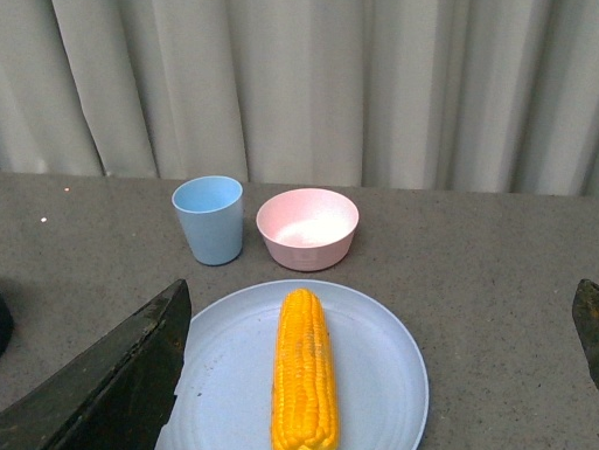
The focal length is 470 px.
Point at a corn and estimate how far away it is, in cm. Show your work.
Location: (304, 390)
Edge pixels: (273, 375), (333, 375)
Size in the image = 333 − 273 = 60 px
Physical size ≈ 4.6 cm
Depth = focal length × physical size ÷ size in the image = 470 × 4.6 ÷ 60 = 36.0 cm
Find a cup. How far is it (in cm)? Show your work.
Location: (221, 246)
Edge pixels: (207, 177), (207, 264)
Size in the image = 264 − 177 = 87 px
Physical size ≈ 10.5 cm
Depth = focal length × physical size ÷ size in the image = 470 × 10.5 ÷ 87 = 56.7 cm
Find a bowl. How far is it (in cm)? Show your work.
Location: (306, 225)
Edge pixels: (259, 229), (354, 229)
Size in the image = 354 − 259 = 95 px
Physical size ≈ 11.4 cm
Depth = focal length × physical size ÷ size in the image = 470 × 11.4 ÷ 95 = 56.4 cm
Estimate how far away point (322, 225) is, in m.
0.604
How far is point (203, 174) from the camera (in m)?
0.716
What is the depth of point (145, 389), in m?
0.080
